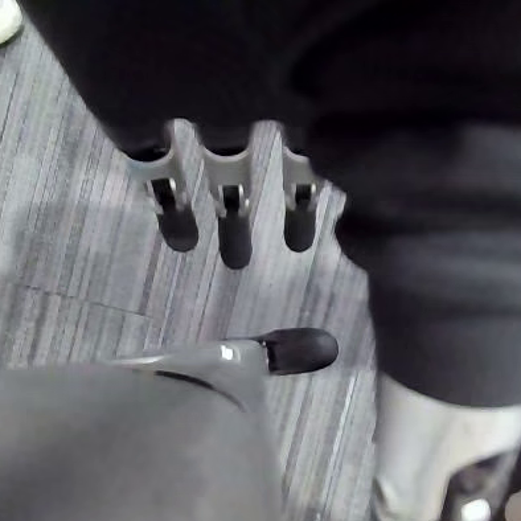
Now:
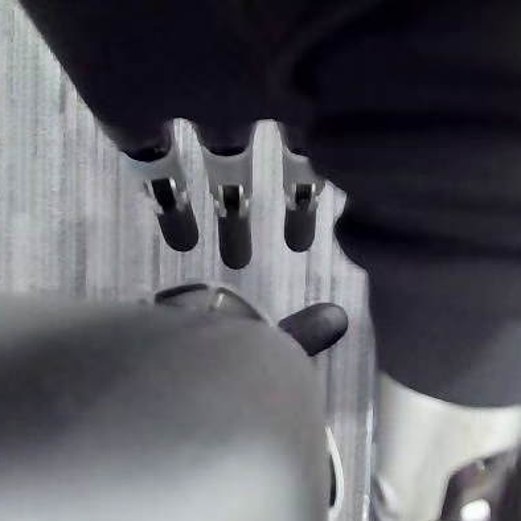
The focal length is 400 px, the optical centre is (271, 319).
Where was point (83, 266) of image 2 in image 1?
[82, 225]
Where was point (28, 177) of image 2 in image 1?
[44, 120]
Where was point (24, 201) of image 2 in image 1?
[34, 143]
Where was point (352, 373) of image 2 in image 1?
[331, 391]
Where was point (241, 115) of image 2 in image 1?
on the gripper
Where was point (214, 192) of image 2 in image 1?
on the gripper
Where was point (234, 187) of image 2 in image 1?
on the gripper
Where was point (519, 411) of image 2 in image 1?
on the gripper
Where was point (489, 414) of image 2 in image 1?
on the gripper
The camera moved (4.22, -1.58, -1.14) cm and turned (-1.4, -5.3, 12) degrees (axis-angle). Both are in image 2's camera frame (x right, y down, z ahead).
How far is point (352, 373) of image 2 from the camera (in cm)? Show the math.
Match in image 1: (331, 391)
Lens distortion: small
With the camera's turn undone = (331, 391) rotated by (1.4, 5.3, -12) degrees = (382, 364)
Parallax in x = 382 - 352 = 30 px
Pixels from centre = 382 - 271 = 111 px
Depth = (focal length * move right - pixels from centre * move ahead) / parallax = (400 * 4.22 - 111 * (-1.14)) / 30 = (1688 - (-126.54)) / 30 = 1814.54 / 30 = 60.5 cm
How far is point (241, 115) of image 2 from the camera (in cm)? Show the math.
Match in image 1: it moves with the camera, so can't triangulate
Estimated depth: about 7.3 cm
